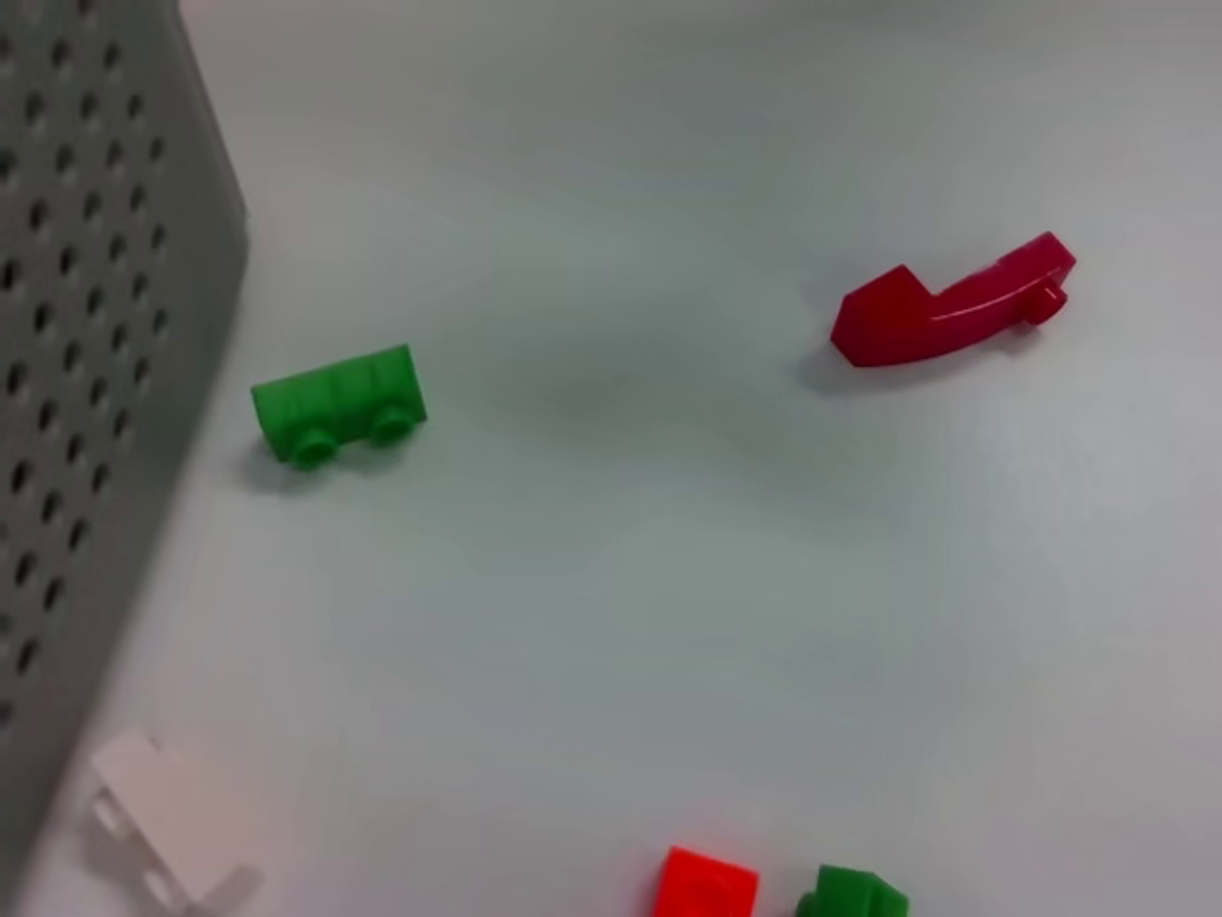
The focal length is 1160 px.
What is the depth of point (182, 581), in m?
0.23
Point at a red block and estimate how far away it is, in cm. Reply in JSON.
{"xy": [949, 308], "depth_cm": 23.6}
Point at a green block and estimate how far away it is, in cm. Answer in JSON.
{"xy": [340, 405], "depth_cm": 22.5}
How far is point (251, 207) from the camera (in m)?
0.27
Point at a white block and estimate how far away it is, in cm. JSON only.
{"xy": [163, 824], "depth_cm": 19.1}
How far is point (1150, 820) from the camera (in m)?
0.20
